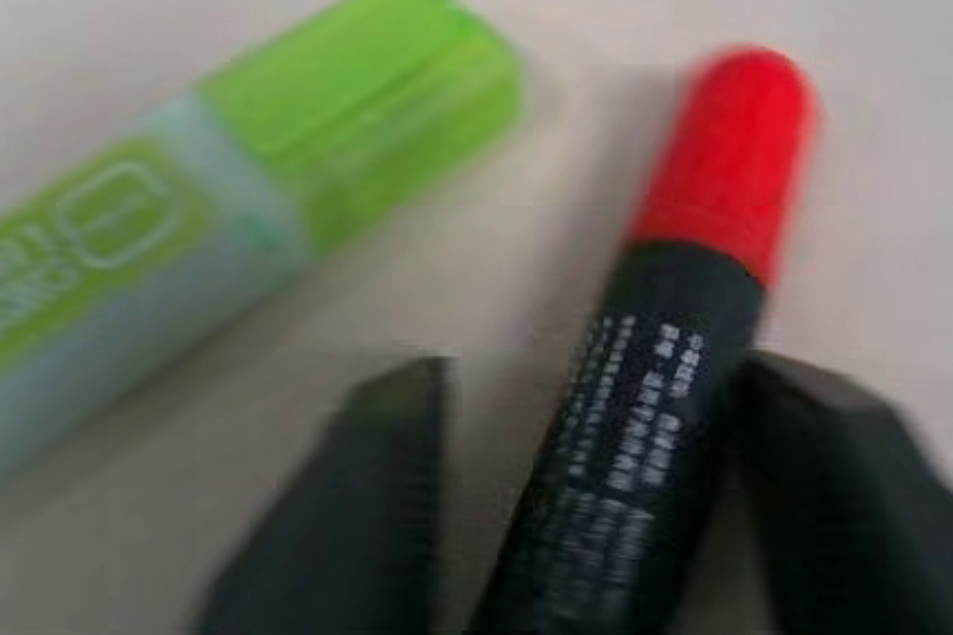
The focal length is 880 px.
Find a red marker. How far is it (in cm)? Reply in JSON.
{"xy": [580, 600], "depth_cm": 7.6}
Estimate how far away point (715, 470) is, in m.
0.086
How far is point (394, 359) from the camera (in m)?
0.105
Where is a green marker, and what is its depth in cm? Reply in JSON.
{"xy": [5, 339], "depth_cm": 8.8}
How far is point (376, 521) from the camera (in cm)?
6.3
